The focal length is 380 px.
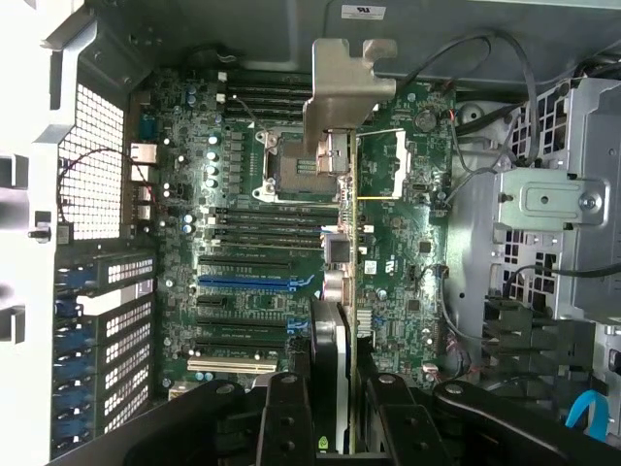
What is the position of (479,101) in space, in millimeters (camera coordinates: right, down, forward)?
(175, -140, 389)

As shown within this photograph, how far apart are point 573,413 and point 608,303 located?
0.092 m

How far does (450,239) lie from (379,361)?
0.142 meters

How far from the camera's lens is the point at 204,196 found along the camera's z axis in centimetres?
37.5

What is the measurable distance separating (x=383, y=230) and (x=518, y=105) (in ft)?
0.606

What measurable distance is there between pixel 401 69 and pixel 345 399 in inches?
12.62

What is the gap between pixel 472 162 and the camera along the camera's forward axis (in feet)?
1.273

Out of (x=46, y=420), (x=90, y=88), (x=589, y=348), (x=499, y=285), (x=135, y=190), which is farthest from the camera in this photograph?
(x=499, y=285)

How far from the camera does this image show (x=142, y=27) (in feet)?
0.955

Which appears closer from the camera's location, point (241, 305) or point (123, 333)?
point (123, 333)

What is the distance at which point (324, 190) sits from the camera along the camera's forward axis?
37.3cm

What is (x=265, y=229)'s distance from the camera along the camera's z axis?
0.375 metres

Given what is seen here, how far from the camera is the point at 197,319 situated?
373 mm

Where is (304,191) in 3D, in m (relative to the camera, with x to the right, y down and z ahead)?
(-0.005, -0.045, 0.374)

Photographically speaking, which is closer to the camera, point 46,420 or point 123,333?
point 46,420

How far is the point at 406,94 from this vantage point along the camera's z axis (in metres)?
0.373

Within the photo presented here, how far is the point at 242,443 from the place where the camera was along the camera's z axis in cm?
9.6

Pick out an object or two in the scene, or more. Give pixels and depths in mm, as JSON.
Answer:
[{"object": "green motherboard", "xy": [408, 243], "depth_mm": 377}]
